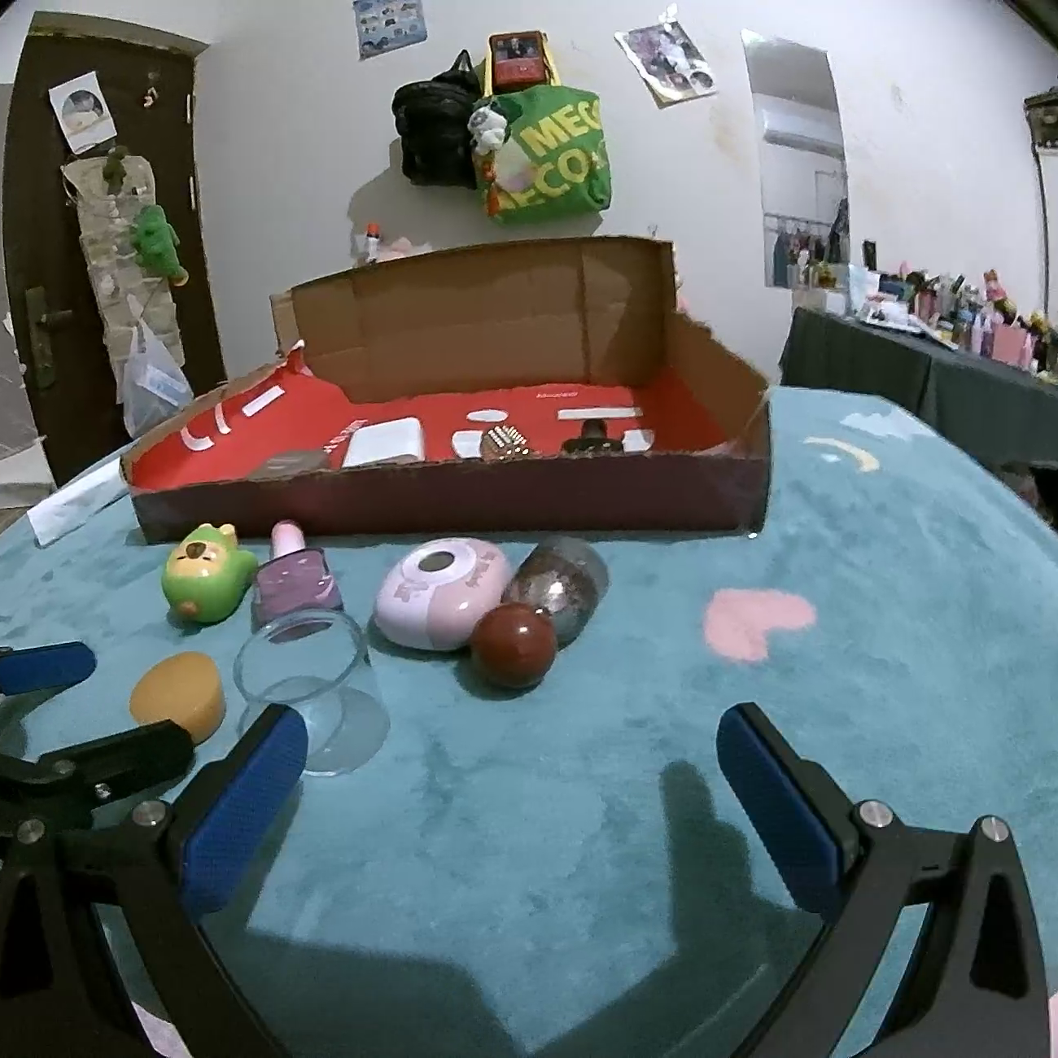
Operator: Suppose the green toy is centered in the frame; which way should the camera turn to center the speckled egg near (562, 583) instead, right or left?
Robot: Right.
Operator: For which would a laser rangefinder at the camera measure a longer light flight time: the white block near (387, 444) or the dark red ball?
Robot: The white block.
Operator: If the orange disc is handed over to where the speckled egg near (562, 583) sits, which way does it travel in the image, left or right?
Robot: Right.
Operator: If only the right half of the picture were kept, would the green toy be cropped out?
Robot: Yes.
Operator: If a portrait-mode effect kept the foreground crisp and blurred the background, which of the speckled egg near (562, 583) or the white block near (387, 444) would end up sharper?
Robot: The speckled egg.
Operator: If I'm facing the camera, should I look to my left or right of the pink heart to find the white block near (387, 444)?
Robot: Right.
